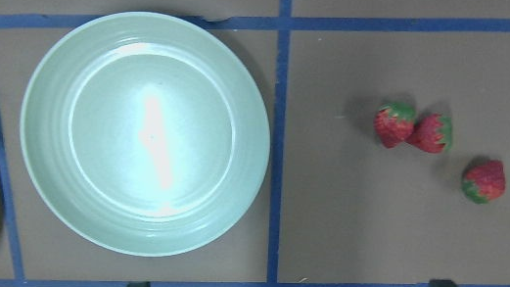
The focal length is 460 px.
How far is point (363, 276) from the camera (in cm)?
43.1
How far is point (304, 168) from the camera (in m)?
0.40
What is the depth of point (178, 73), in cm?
36.4
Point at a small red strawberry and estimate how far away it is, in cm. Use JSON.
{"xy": [394, 124], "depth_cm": 35.5}
